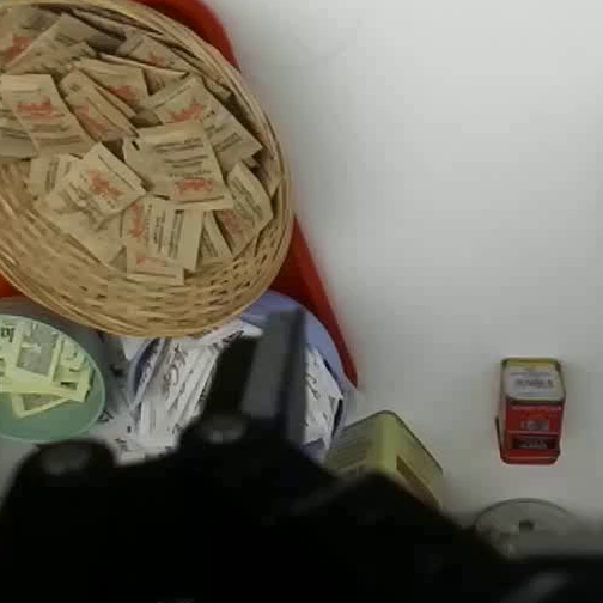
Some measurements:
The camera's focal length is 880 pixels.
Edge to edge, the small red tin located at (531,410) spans 0.048 m.
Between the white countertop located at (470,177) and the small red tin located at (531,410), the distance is 0.187 m.
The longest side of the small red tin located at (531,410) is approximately 0.083 m.
